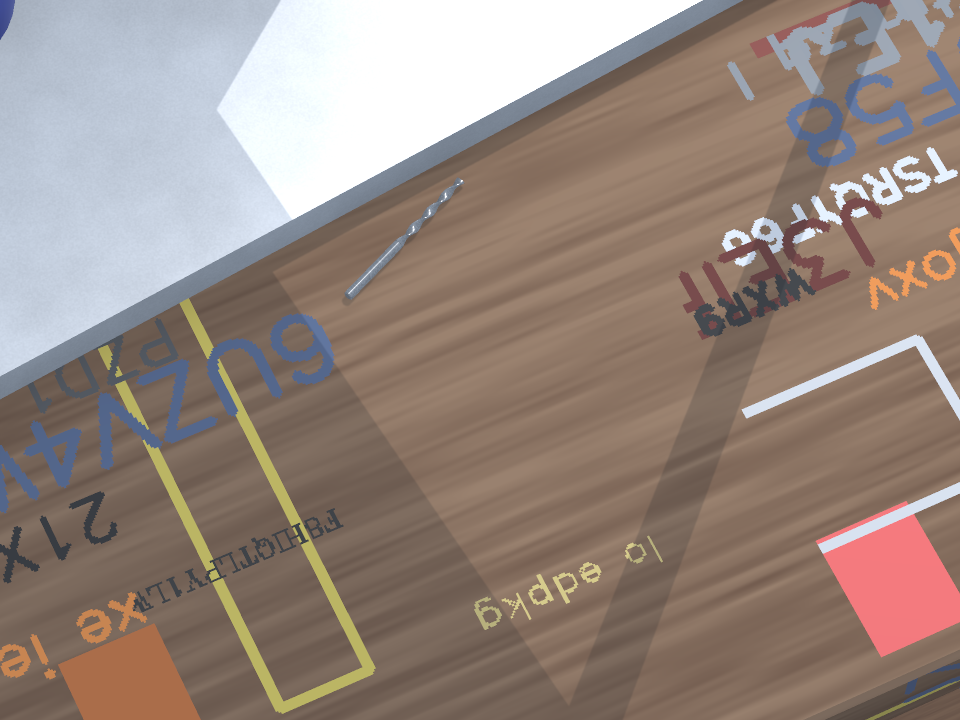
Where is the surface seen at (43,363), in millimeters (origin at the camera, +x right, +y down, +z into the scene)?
(-130, 1, 1227)

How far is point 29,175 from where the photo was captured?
124.9cm

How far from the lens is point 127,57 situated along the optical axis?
1.268 m

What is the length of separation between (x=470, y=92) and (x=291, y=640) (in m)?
0.185

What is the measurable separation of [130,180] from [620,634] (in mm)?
205

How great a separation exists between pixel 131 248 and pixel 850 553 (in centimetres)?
23.3

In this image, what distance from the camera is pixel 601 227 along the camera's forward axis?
1260 millimetres

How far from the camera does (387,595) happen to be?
120.4 centimetres

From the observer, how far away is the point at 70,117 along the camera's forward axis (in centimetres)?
125.8

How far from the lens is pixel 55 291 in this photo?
4.039 ft

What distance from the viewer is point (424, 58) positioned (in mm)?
1270

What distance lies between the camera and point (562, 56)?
1271mm

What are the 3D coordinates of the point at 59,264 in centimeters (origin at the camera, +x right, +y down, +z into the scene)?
(-12.6, -2.9, 123.5)

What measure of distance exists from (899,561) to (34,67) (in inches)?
12.00

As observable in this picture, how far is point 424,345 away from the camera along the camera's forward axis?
1241 mm

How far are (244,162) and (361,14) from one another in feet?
0.208

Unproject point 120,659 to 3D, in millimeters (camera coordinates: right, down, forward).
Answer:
(-104, 87, 1193)

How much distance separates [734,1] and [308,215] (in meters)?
0.156
